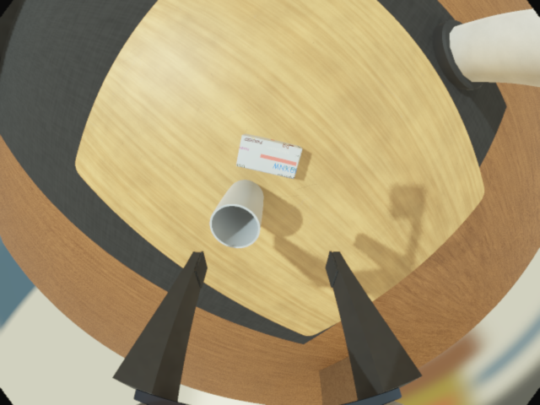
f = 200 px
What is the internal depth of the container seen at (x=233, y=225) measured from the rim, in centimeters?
5.9 centimetres
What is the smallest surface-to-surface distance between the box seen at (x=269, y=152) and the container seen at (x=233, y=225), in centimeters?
1.6 centimetres
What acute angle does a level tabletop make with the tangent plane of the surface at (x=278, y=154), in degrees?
0 deg
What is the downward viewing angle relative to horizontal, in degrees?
66 deg
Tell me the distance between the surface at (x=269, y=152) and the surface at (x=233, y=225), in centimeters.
7.6 centimetres
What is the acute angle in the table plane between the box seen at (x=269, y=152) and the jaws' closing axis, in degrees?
13 deg
